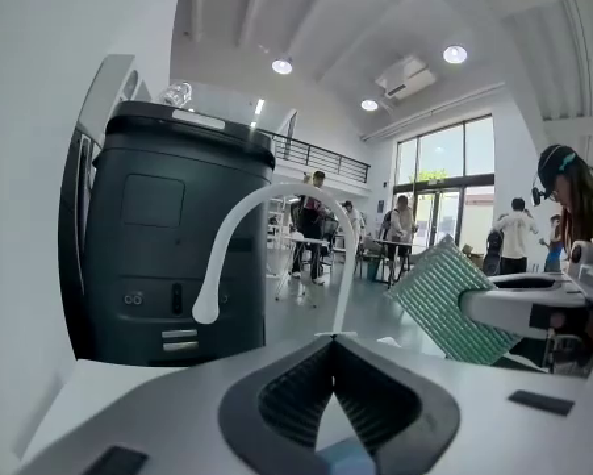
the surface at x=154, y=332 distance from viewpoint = 46.8 cm
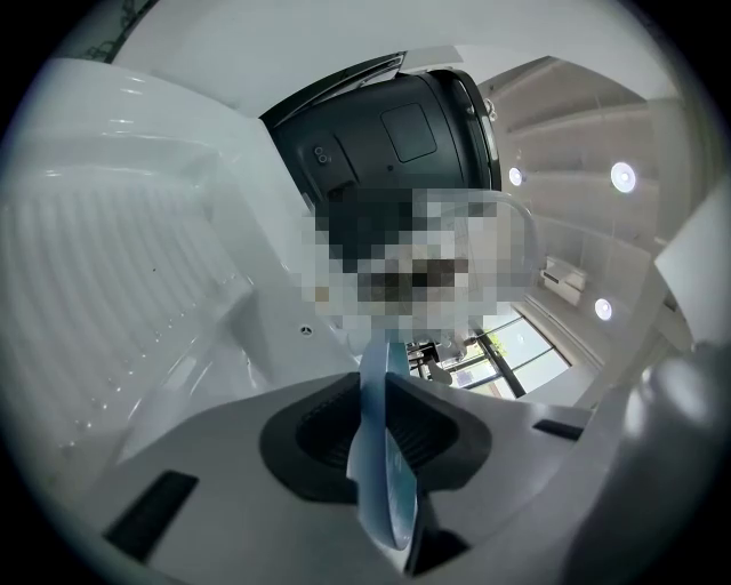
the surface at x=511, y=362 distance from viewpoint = 372.9 cm
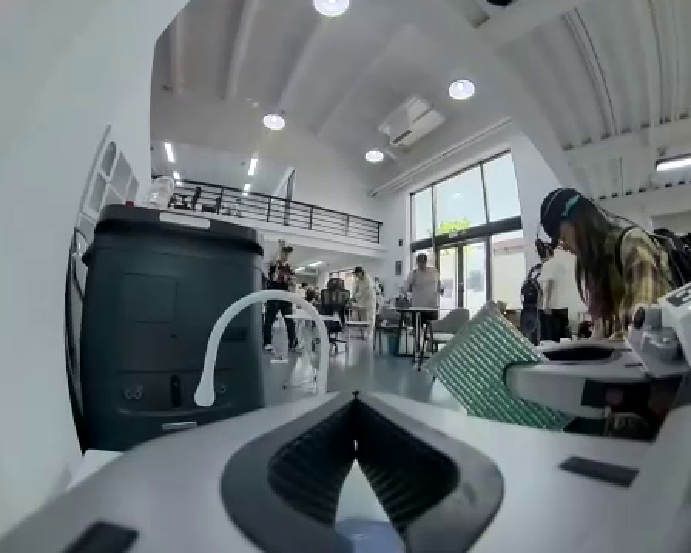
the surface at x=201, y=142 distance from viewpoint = 442.4 cm
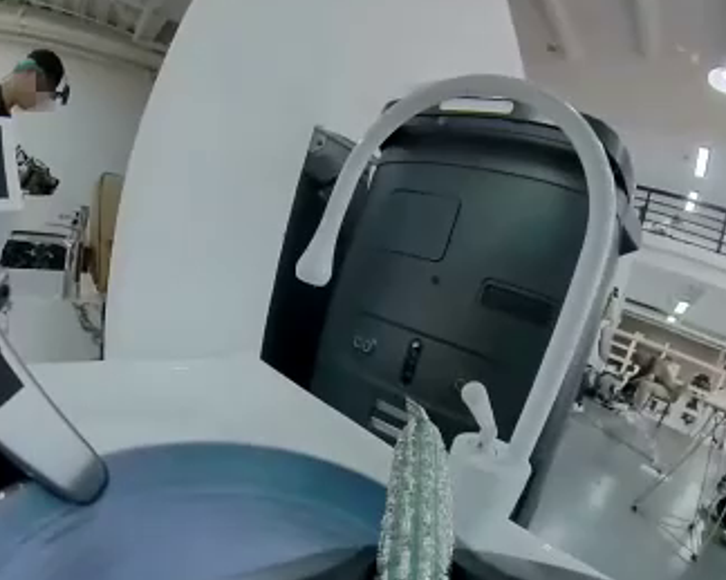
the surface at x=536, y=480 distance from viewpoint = 49.8 cm
